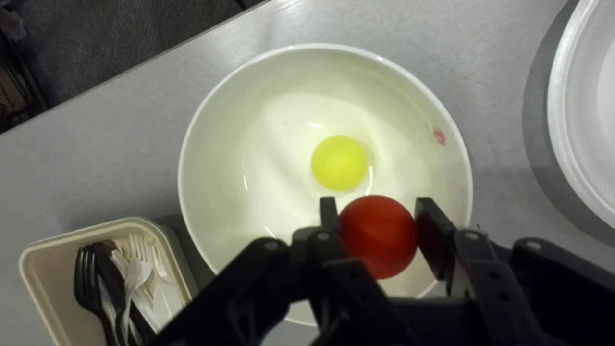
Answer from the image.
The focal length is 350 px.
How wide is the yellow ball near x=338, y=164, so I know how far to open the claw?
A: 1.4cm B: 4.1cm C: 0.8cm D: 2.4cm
B: 4.1cm
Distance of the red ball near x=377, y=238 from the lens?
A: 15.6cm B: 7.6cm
A: 15.6cm
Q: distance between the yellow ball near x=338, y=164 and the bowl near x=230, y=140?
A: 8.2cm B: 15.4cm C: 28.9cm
A: 8.2cm
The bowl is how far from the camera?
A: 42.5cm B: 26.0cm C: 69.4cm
B: 26.0cm
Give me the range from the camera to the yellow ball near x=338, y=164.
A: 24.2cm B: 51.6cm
A: 24.2cm
